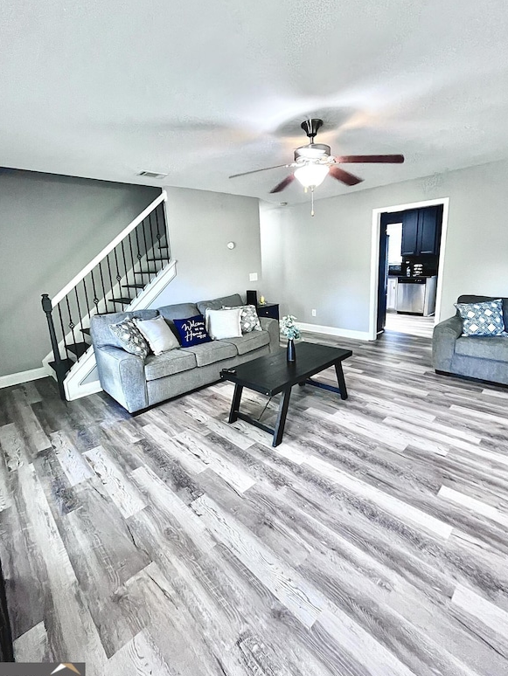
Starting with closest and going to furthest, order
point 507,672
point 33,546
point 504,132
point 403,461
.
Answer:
point 507,672, point 33,546, point 403,461, point 504,132

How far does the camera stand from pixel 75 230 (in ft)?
14.6

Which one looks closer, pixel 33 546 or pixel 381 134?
pixel 33 546

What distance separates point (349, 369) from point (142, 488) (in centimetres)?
289

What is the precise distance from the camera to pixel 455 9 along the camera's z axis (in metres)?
1.31

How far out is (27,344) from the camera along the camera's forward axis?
425 centimetres

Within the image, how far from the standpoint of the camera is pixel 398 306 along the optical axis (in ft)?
24.6

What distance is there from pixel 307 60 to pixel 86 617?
290 cm

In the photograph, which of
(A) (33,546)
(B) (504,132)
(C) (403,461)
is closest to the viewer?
(A) (33,546)

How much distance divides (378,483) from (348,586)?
0.75 m

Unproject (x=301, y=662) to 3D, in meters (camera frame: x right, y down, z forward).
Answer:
(0.18, 1.23, 1.24)

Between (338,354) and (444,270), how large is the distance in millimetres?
2439

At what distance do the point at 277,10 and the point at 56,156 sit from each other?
2.51 m

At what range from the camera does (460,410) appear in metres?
3.00

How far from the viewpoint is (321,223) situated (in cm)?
561

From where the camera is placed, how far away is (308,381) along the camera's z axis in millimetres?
3642

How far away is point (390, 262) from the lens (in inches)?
317

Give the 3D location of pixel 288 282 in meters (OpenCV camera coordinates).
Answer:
(0.71, -1.16, 6.45)

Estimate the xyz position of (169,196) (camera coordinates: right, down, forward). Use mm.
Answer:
(-1136, -1904, 4147)

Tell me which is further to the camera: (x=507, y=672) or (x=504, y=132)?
(x=504, y=132)

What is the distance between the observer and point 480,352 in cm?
344

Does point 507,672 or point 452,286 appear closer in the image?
point 507,672

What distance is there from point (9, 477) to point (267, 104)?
3222 millimetres
